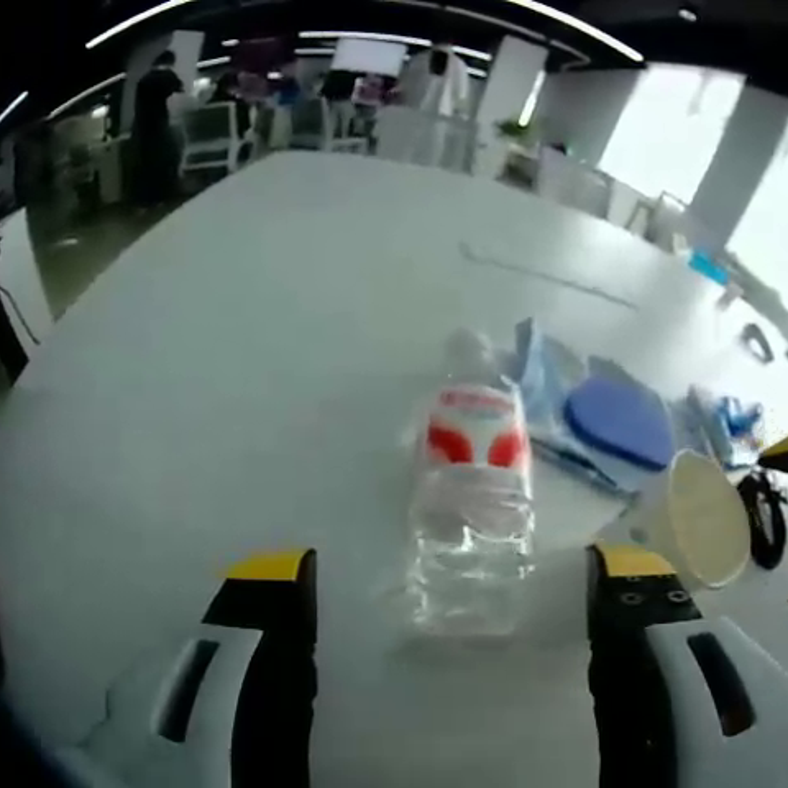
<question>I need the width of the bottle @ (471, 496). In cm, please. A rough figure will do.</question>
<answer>In reality, the bottle @ (471, 496) is 5 cm wide.</answer>
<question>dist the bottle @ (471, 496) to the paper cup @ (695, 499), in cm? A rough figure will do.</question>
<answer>The estimated distance from the paper cup @ (695, 499) to the bottle @ (471, 496) is 12 cm.</answer>
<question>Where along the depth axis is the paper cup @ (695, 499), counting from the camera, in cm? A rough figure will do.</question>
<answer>The range from the camera to the paper cup @ (695, 499) is 14 cm.</answer>
